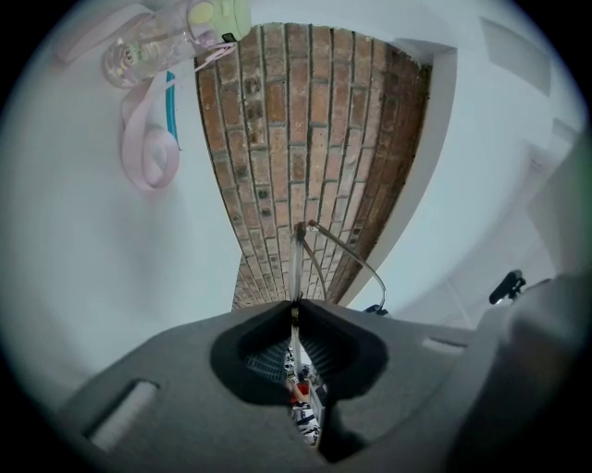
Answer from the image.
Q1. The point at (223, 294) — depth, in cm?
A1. 43 centimetres

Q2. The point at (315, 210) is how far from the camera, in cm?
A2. 54 centimetres

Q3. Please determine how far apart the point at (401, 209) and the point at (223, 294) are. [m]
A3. 0.75 metres

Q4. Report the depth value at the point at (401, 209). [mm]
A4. 478 millimetres

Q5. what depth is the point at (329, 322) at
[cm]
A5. 7 centimetres

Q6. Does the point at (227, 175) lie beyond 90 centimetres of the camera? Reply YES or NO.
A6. NO

